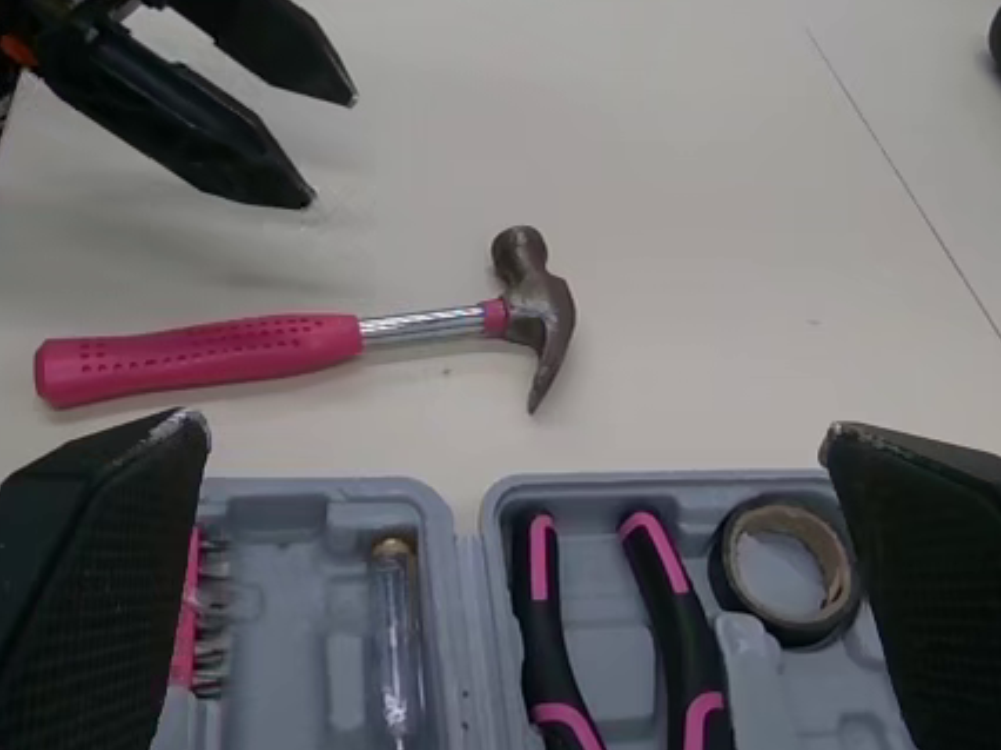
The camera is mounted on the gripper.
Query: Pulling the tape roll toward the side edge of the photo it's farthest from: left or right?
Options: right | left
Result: left
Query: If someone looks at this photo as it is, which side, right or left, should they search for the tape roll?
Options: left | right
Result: right
